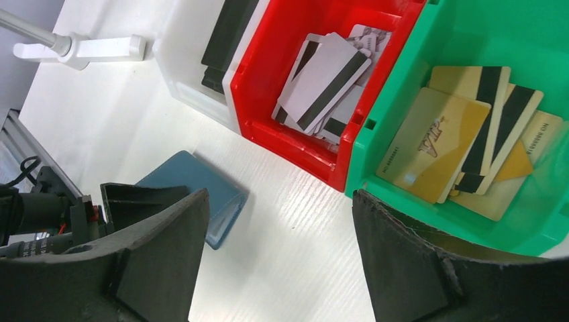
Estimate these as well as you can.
The tan card at (516, 167) is located 18.7 cm from the end effector's fingertips.
